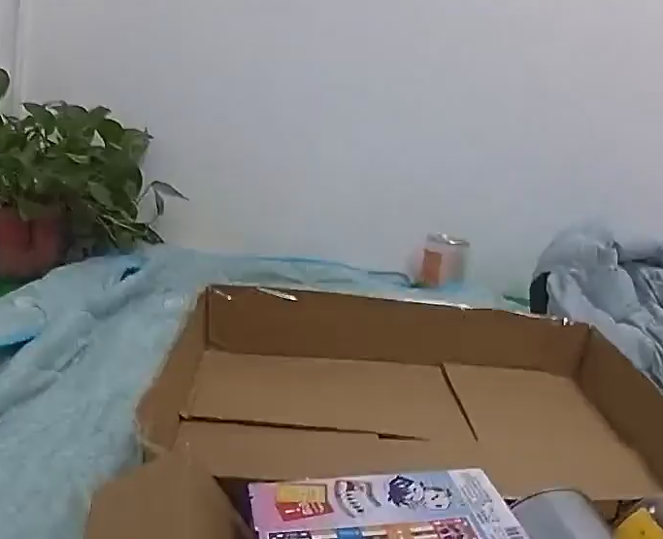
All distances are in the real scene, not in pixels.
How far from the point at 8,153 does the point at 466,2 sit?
0.918 m

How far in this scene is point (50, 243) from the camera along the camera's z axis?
3.302ft

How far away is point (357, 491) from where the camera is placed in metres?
0.294

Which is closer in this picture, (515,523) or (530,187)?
(515,523)

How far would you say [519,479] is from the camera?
0.479m

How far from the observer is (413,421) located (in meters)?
0.561

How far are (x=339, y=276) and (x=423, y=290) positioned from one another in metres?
0.162

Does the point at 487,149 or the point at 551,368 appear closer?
the point at 551,368

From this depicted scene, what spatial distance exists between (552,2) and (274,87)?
0.636 m

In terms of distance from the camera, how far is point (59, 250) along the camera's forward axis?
1039 mm

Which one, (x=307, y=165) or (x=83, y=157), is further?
(x=307, y=165)

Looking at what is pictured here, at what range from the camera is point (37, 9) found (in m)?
1.064

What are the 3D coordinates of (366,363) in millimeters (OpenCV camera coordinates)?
(41, 110, 698)

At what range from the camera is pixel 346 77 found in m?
1.174

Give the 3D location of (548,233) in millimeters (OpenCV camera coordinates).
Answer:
(478, -102, 1282)

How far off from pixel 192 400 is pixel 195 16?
870 mm

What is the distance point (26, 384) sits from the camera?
0.531m

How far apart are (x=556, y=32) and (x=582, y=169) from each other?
315mm

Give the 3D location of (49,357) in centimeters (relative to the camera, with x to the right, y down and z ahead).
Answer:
(-30.1, 8.1, 58.7)

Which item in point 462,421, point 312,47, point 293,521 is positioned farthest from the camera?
point 312,47

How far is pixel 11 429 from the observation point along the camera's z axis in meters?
0.456

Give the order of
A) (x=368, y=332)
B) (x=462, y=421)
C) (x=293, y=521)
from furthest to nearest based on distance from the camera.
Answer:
(x=368, y=332) → (x=462, y=421) → (x=293, y=521)

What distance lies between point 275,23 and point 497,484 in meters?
0.983
